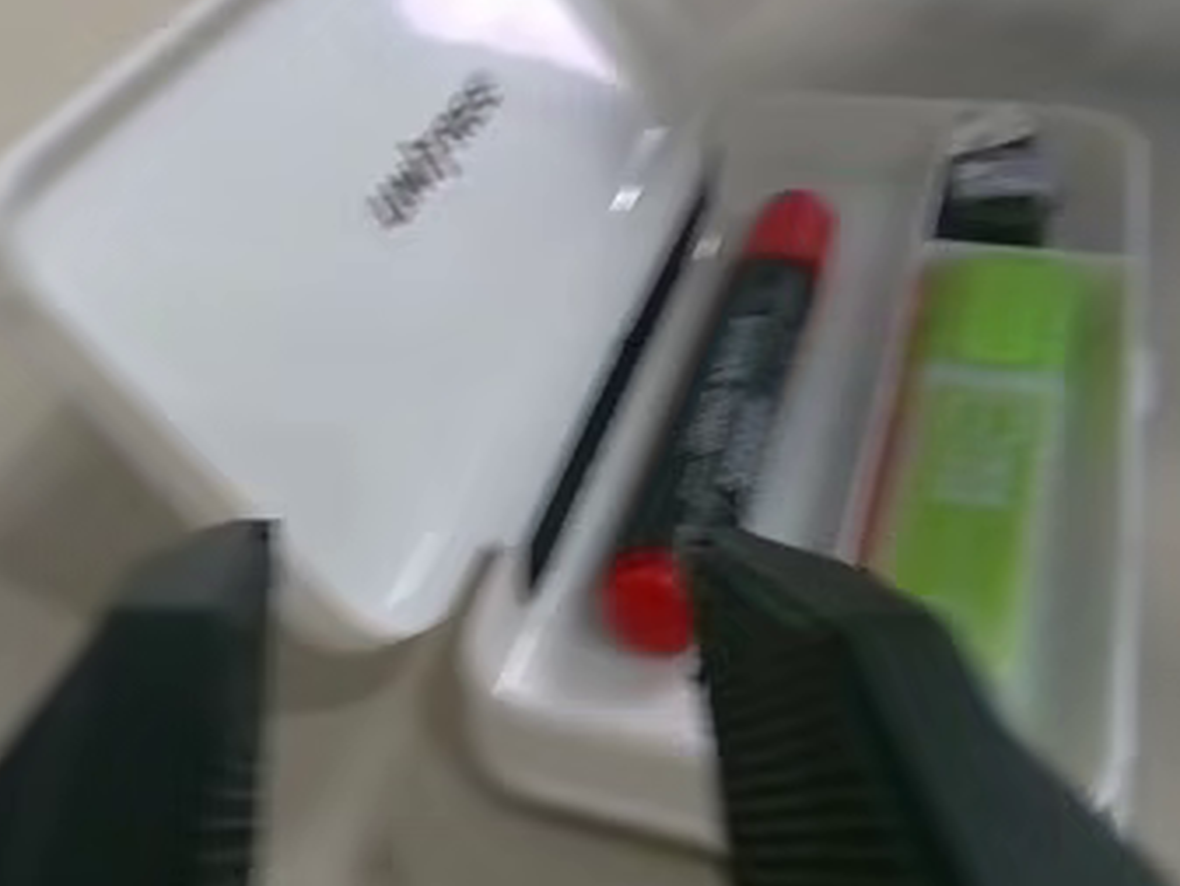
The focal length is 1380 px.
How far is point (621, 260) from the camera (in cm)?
26.9
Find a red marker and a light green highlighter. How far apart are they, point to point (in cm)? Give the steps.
Red marker: pixel (709, 460), depth ≈ 22.0 cm
Light green highlighter: pixel (964, 527), depth ≈ 20.9 cm
Offset in the image plane ≈ 3.8 cm
Depth offset = 22.0 - 20.9 = 1.1 cm
Distance = √(offset in the image plane² + depth offset²) = √(3.8² + 1.1²) = 4.0 cm
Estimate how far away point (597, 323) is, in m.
0.256
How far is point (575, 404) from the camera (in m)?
0.240
